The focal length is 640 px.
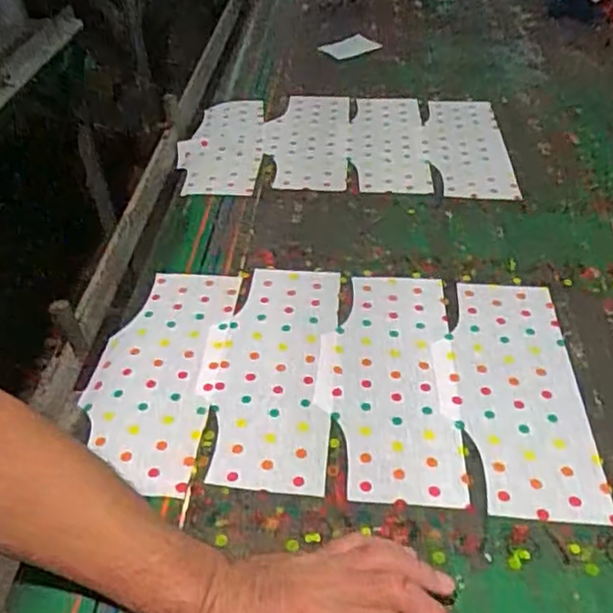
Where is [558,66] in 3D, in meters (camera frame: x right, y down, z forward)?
(0.523, -0.499, 1.344)

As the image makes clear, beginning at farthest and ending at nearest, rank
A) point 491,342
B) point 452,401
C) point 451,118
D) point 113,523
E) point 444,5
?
point 444,5 → point 451,118 → point 491,342 → point 452,401 → point 113,523

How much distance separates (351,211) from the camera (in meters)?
0.879

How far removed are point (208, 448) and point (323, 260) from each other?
11.58 inches

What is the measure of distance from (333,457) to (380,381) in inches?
3.96

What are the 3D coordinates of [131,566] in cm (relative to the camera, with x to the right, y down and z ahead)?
(-11.2, 16.6, 40.9)

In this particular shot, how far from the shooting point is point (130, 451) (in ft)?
1.886

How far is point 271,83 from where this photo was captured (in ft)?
5.301

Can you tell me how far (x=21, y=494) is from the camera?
0.388 m

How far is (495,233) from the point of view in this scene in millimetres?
805

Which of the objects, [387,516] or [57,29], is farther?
[57,29]

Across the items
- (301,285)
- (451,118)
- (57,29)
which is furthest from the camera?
(57,29)

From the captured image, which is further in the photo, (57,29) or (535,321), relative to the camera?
(57,29)

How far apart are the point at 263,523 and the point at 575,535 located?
24.7cm

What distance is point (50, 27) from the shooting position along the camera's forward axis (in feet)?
7.209

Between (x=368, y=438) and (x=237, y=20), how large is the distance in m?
1.334

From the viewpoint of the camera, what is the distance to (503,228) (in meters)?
0.810

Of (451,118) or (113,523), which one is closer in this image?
(113,523)

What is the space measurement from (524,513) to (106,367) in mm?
424

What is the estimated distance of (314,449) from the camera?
0.572m

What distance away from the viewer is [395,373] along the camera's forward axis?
2.097 feet

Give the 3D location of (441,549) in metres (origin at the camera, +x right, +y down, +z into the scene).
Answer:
(0.105, 0.189, 0.503)

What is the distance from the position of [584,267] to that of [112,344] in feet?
1.832
